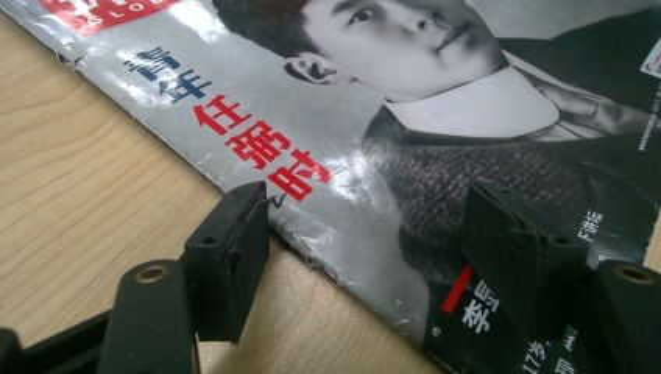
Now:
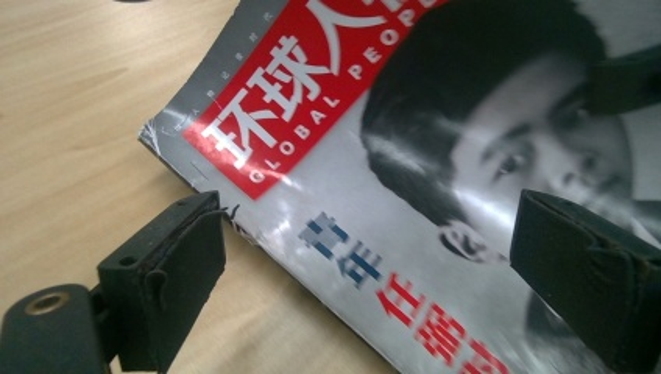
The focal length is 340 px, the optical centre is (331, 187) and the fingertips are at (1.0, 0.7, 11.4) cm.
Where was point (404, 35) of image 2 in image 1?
out of view
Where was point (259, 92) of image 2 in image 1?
out of view
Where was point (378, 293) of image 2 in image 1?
[195, 108]
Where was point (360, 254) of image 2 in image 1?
[188, 79]
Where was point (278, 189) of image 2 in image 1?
[115, 30]
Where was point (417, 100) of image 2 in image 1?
out of view
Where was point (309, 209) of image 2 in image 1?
[144, 45]
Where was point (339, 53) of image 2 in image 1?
out of view
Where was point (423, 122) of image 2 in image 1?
out of view
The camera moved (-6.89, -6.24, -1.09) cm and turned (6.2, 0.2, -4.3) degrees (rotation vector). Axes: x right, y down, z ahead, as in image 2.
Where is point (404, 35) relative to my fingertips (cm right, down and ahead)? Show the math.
In image 1: out of view, so can't triangulate
Depth ≈ 16.7 cm
Right of the camera = (x − centre x) × depth / focal length = (404 − 331) × 16.7 / 340 = 3.6 cm
Down from the camera = (y − centre y) × depth / focal length = (35 − 187) × 16.7 / 340 = -7.5 cm
Offset = (right, down, depth) − fingertips = (3.6, -7.5, 16.7) − (1.0, 0.7, 11.4) = (2.6, -8.2, 5.3) cm
Would the fingertips close on that exact spot? no
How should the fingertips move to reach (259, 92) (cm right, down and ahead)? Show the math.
In image 1: out of view, so can't triangulate
Depth ≈ 17.0 cm
Right of the camera = (x − centre x) × depth / focal length = (259 − 331) × 17.0 / 340 = -3.6 cm
Down from the camera = (y − centre y) × depth / focal length = (92 − 187) × 17.0 / 340 = -4.8 cm
Offset = (right, down, depth) − fingertips = (-3.6, -4.8, 17.0) − (1.0, 0.7, 11.4) = (-4.6, -5.5, 5.6) cm
Would the fingertips close on that exact spot? no
